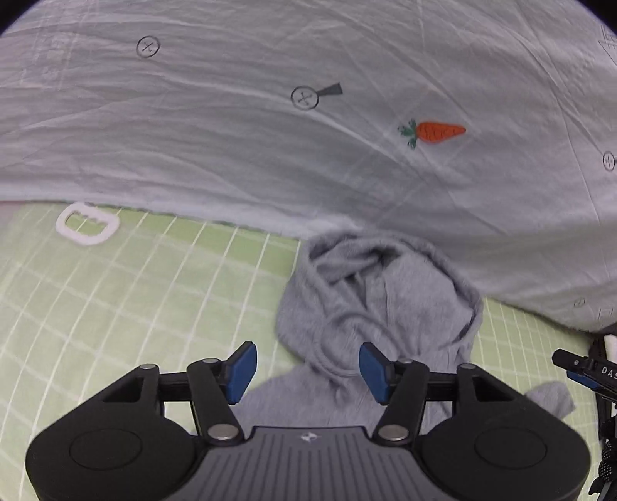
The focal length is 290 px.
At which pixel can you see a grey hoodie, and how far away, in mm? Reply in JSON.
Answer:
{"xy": [382, 308], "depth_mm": 278}

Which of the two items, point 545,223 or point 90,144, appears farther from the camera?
point 545,223

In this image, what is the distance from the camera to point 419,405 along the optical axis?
7.2 cm

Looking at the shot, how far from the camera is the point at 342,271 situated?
287 millimetres

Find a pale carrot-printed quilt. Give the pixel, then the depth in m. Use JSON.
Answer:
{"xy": [270, 154], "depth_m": 0.299}

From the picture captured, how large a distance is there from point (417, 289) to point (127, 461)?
0.311 meters

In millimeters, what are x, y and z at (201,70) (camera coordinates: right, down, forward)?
(-109, -218, 222)

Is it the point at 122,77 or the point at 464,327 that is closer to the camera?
the point at 122,77

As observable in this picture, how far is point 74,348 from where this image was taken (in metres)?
0.189

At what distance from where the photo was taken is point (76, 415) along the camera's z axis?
5.3 cm

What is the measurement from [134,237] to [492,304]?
19.98 inches

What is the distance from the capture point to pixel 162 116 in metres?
0.253

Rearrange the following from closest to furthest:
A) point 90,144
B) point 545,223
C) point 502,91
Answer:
point 502,91 → point 90,144 → point 545,223

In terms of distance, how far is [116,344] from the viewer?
207mm

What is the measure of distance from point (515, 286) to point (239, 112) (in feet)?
1.489

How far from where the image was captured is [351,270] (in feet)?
0.958

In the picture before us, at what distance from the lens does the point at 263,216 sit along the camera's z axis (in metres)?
0.339

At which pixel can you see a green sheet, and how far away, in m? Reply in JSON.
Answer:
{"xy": [135, 301], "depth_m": 0.236}

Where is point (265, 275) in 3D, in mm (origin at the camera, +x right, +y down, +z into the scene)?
(-44, -8, 298)
